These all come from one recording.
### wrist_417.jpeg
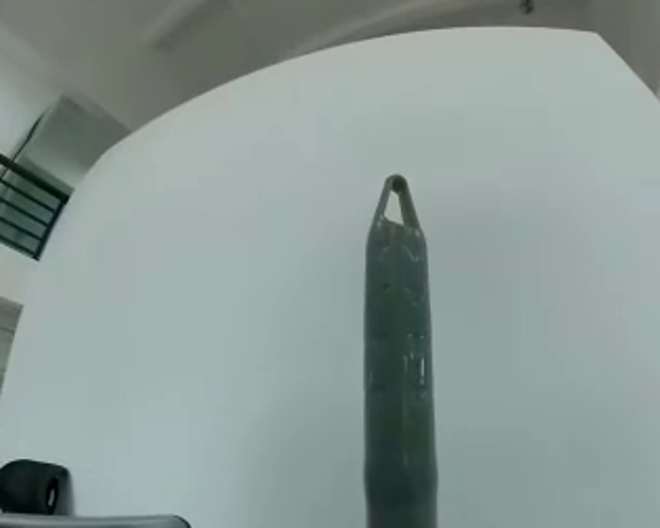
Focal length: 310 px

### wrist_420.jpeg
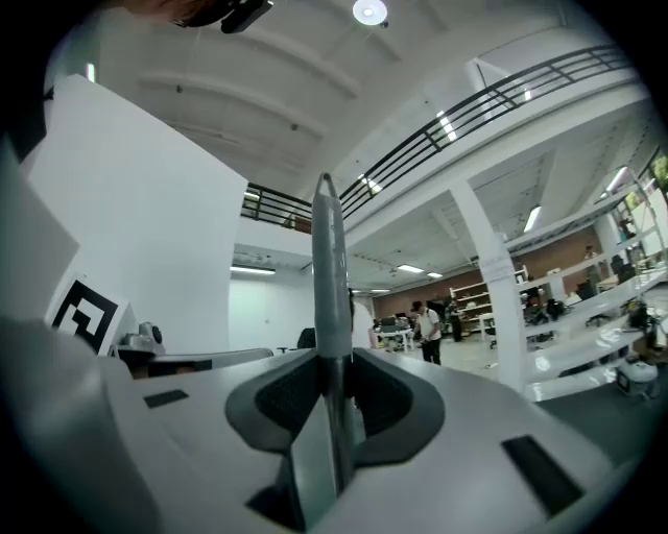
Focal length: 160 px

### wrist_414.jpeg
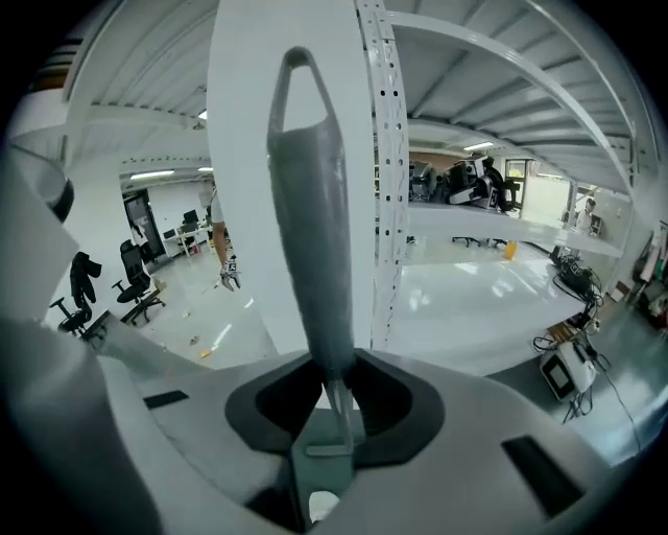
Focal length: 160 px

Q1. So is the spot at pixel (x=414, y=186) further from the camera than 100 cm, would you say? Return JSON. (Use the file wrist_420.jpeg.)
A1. {"value": true}

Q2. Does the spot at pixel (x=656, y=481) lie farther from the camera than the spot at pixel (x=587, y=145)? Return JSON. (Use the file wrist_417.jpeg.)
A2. {"value": false}

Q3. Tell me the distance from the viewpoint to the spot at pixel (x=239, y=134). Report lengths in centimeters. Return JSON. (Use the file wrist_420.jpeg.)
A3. {"value_cm": 301.2}

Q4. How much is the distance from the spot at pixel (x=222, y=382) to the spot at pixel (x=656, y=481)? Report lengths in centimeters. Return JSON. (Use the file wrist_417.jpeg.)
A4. {"value_cm": 57.0}

